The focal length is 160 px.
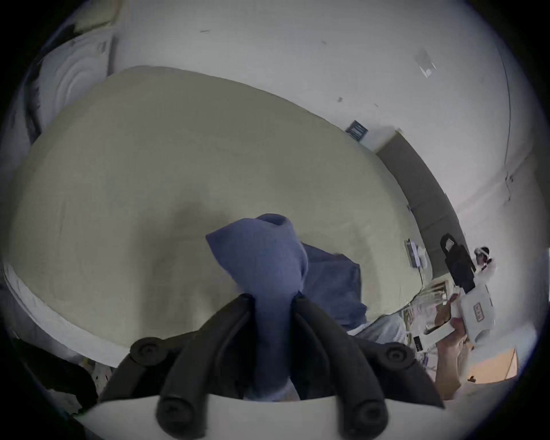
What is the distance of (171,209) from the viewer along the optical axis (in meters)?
0.237

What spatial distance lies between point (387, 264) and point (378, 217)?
20.4 cm

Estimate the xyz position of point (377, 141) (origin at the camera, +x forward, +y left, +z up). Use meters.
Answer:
(1.150, -0.908, 0.702)

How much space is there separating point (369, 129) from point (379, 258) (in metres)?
1.155

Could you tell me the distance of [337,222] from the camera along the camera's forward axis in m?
0.421

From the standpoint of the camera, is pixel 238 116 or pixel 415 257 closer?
pixel 238 116

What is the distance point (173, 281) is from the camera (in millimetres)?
191

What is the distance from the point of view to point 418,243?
27.42 inches

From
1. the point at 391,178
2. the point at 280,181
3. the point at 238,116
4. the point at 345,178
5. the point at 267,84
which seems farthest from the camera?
the point at 391,178

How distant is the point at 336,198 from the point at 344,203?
3.4 centimetres

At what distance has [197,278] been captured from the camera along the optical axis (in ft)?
0.685

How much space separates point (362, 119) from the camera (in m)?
0.987

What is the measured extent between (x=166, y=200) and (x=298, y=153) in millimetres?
415

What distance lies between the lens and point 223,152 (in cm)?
35.0

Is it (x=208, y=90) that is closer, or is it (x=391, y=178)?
(x=208, y=90)

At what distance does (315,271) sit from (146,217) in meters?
0.318

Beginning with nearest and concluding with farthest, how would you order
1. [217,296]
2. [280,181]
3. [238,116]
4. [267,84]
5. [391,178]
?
[217,296] → [280,181] → [238,116] → [267,84] → [391,178]

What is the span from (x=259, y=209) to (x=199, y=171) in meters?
0.145

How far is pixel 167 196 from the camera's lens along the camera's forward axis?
24.2 centimetres

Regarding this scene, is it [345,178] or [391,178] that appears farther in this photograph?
[391,178]

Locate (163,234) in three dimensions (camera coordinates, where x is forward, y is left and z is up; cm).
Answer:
(21.4, 17.3, -2.1)

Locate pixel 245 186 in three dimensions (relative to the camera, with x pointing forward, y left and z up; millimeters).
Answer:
(331, 62, 71)

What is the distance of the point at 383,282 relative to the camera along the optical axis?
0.417 meters
